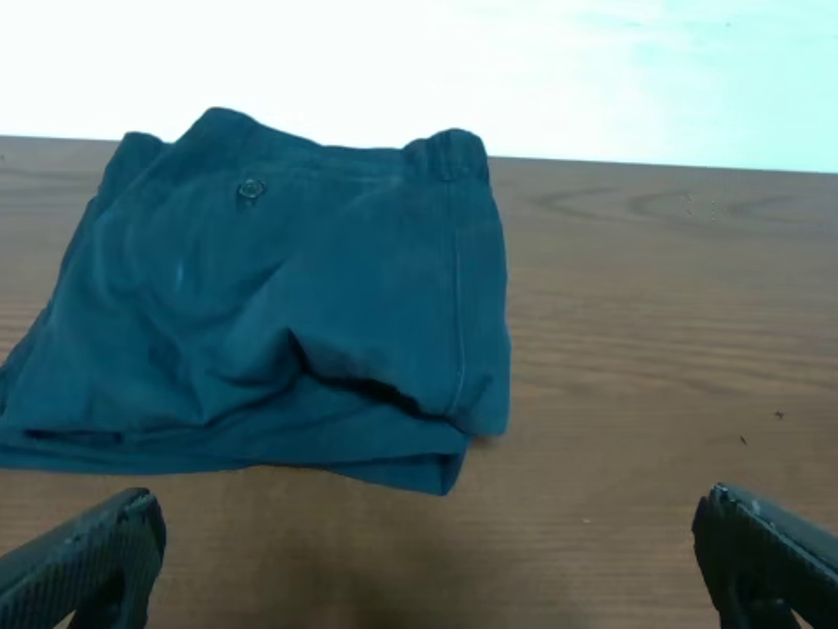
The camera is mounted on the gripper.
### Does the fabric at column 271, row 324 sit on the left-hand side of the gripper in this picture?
yes

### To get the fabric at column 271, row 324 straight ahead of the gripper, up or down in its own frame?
down

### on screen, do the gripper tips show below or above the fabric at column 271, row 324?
below

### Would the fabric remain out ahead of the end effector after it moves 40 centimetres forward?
no

